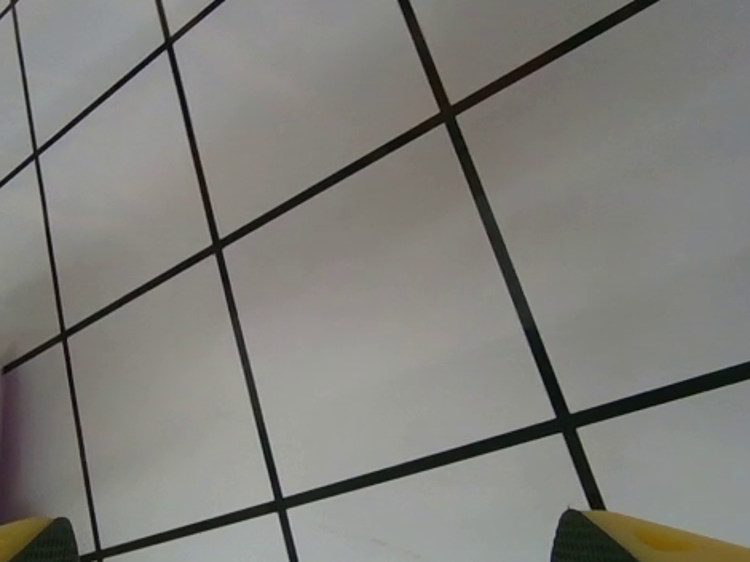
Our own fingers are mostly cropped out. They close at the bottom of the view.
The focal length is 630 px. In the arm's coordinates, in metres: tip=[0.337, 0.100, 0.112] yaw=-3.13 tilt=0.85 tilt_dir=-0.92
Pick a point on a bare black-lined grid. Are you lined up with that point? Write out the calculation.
Bare black-lined grid: pixel (568, 420)
Where the gripper would land if lowered straight down: (518, 488)
Error right in the picture ≈ 0.015 m
Error up in the picture ≈ 0.019 m
Picture right, in the arm's axes = (cos(yaw), sin(yaw)) = (cos(-3.13), sin(-3.13)) = (-1.000, -0.012)
Picture up, in the arm's axes = (-sin(yaw), cos(yaw)) = (0.012, -1.000)
Move = error right × picture right + error up × picture up = 0.015 × (-1.000, -0.012) + 0.019 × (0.012, -1.000) = (-0.015, -0.019) m
Target = tip + move = (0.337, 0.100) + (-0.015, -0.019) = (0.322, 0.081) m
Distance to move = √((-0.015)² + (-0.019)²) = 0.024 m
Lined up (within 0.02 m)? 0.024 ≥ 0.02, so no
